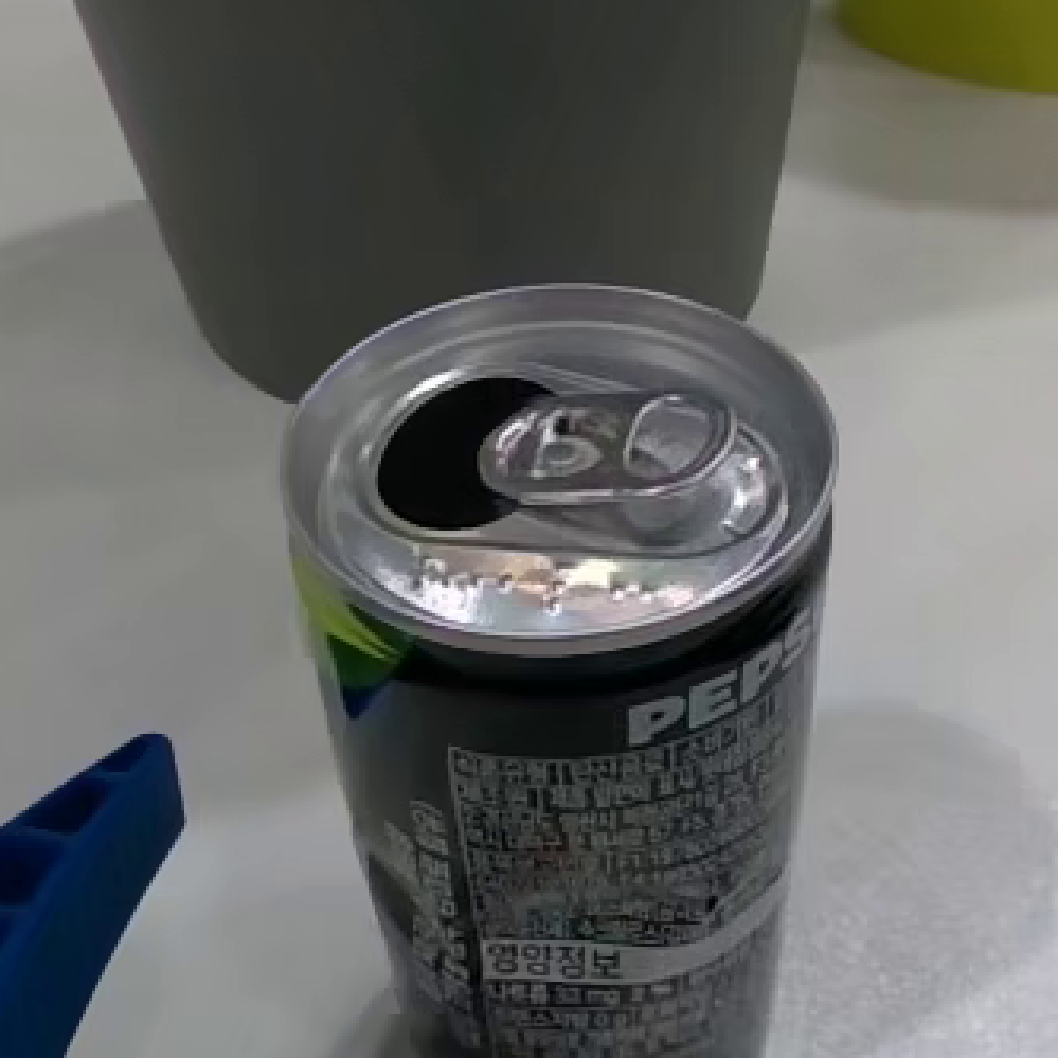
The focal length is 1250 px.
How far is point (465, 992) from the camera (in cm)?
13.9
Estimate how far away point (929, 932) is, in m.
0.191
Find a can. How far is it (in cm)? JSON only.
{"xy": [560, 617], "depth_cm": 10.4}
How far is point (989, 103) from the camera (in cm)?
43.5
